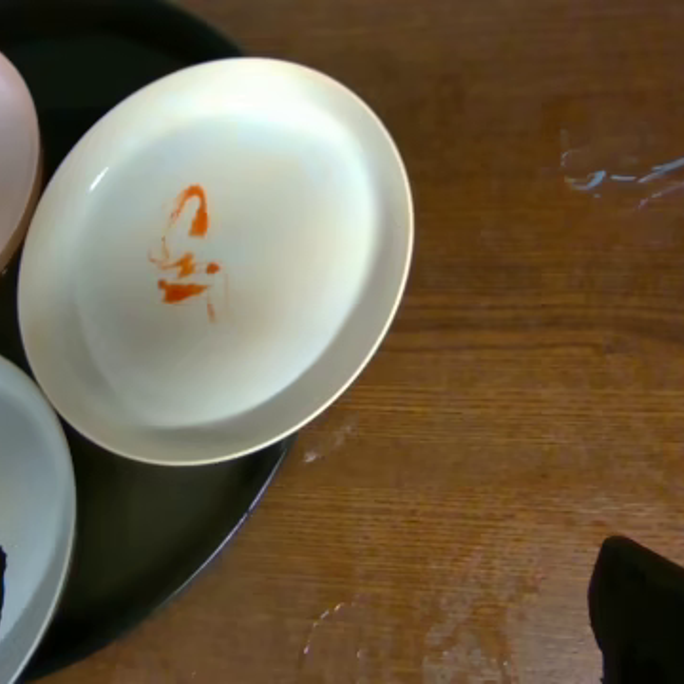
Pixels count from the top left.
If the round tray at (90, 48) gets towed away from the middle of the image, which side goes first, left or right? left
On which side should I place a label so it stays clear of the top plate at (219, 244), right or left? right
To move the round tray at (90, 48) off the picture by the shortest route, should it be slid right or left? left
